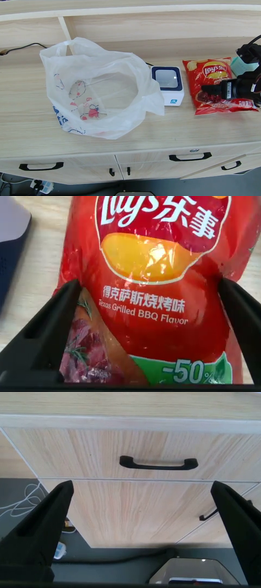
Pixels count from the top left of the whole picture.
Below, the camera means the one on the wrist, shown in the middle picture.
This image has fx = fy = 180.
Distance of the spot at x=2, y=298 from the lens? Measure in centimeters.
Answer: roughly 15.4 cm
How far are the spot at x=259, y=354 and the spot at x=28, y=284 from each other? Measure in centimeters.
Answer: roughly 17.7 cm
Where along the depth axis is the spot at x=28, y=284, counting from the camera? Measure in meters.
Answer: roughly 0.162 m
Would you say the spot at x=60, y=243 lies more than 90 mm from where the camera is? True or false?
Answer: true
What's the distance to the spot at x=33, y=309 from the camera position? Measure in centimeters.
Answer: roughly 16.0 cm
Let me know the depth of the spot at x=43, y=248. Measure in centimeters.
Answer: roughly 16.5 cm
